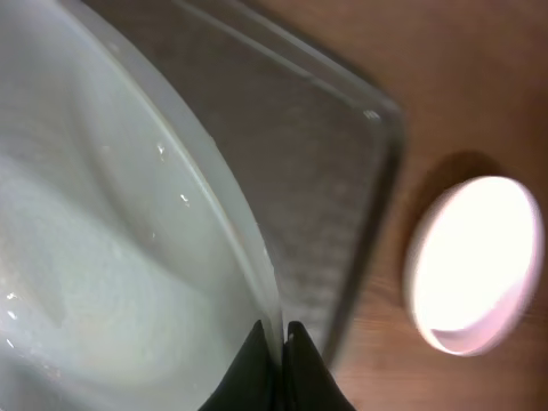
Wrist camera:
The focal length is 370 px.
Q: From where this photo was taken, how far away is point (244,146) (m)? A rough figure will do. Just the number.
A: 0.26
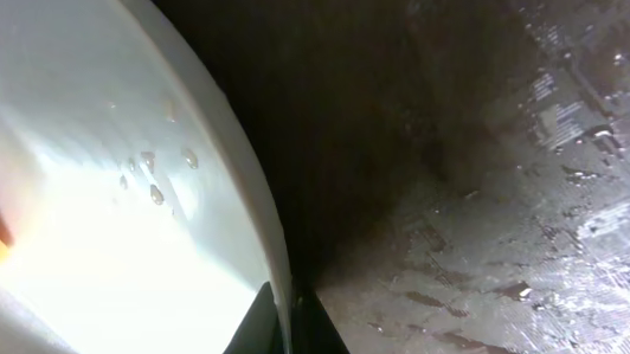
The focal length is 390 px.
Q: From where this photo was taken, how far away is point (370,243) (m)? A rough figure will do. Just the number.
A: 0.09
